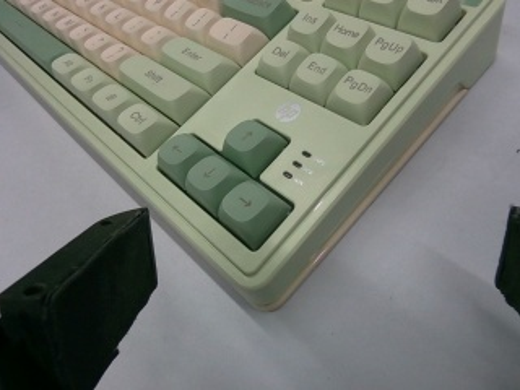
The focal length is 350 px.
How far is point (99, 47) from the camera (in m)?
0.177
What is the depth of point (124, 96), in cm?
15.3
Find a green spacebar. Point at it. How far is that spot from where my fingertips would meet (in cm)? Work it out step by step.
Where the fingertips would meet: pixel (319, 215), depth: about 11.2 cm
Green spacebar: pixel (43, 46), depth: about 19.4 cm
Ahead = object depth - fingertip depth = 19.4 - 11.2 = 8.2 cm
Right of the fingertips: about -14.7 cm
Down from the fingertips: about -8.9 cm
Total distance = sqrt(ahead^2 + right^2 + down^2) = sqrt(8.2^2 + (-14.7)^2 + (-8.9)^2) = 19.0 cm
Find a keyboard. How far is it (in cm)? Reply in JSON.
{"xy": [255, 108], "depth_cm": 13.7}
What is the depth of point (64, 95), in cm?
17.2
